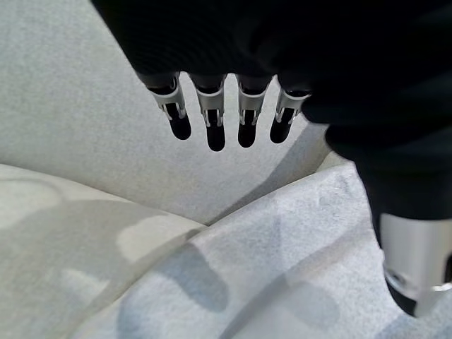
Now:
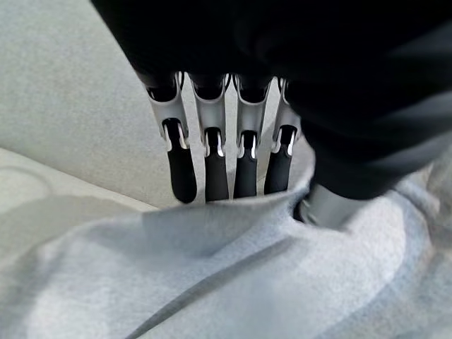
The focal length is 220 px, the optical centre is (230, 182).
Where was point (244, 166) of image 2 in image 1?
moved
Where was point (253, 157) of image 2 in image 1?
moved
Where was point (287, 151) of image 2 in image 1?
moved
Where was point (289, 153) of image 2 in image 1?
moved
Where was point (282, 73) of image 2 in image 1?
on the gripper
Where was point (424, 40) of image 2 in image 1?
on the gripper
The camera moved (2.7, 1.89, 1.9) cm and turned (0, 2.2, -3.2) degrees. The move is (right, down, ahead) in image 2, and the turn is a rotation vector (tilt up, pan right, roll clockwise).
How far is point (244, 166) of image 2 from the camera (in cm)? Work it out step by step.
Same point in image 1: it moved, so can't triangulate
Estimated depth: about 15.1 cm
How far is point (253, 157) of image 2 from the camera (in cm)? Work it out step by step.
Same point in image 1: it moved, so can't triangulate
Estimated depth: about 15.3 cm
